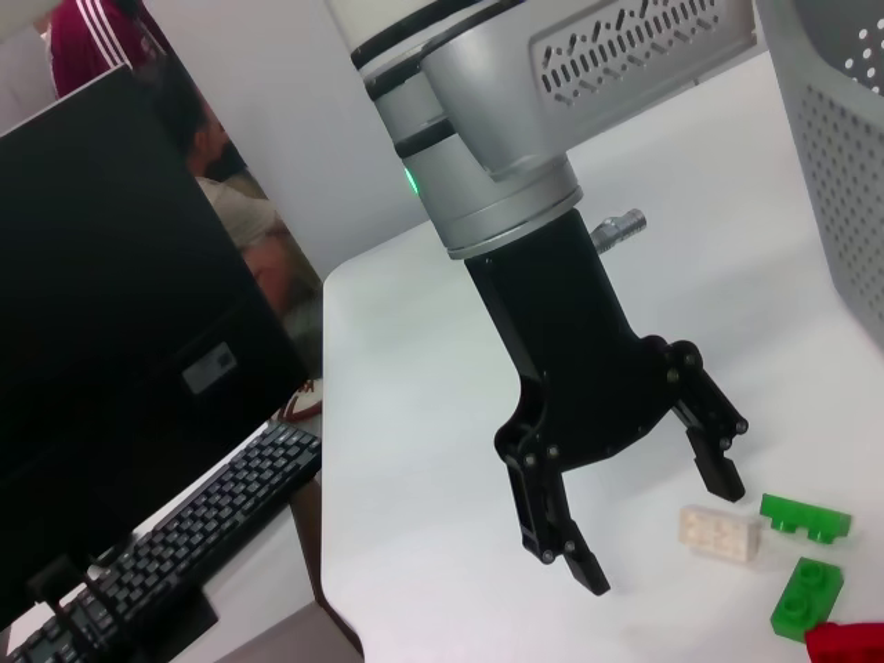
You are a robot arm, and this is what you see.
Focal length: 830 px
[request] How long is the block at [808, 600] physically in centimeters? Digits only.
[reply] 3.2
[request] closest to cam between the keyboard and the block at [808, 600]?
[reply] block
